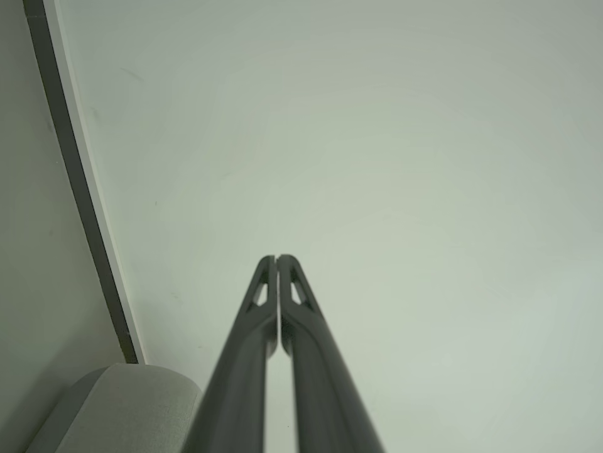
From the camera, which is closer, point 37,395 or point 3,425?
point 3,425

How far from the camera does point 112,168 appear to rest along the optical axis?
26.40 inches

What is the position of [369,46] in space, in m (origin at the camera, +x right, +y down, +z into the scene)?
(0.131, -0.348, 0.614)

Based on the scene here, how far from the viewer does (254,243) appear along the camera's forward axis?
2.536ft

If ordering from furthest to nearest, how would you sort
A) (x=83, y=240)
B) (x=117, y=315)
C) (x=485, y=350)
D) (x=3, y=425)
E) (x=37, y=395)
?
(x=485, y=350) > (x=117, y=315) > (x=83, y=240) > (x=37, y=395) > (x=3, y=425)

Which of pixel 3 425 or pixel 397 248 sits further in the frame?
pixel 397 248

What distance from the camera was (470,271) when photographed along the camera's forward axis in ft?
2.772

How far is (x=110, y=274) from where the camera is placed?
2.546ft

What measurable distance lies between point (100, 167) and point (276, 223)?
43.5cm

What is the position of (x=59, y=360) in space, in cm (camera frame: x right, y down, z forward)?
(-55.3, 30.8, 62.3)

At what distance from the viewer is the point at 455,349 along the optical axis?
96.1cm

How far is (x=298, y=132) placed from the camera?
2.201 feet

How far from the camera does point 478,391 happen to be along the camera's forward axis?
1048 millimetres

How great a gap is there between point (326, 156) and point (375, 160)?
4.34 inches

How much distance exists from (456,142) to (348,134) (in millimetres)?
237

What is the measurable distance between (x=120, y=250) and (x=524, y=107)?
99.5 cm

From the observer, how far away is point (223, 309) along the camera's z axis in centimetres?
85.4

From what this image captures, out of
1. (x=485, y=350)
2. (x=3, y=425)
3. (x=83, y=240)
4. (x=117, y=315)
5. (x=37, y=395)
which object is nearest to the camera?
(x=3, y=425)

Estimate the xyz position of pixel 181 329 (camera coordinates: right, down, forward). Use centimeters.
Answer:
(-36.2, 31.3, 87.8)

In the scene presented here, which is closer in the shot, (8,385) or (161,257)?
(8,385)

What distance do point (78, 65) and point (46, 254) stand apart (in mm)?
402

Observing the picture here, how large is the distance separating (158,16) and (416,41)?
1.625ft

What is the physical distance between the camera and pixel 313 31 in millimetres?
596
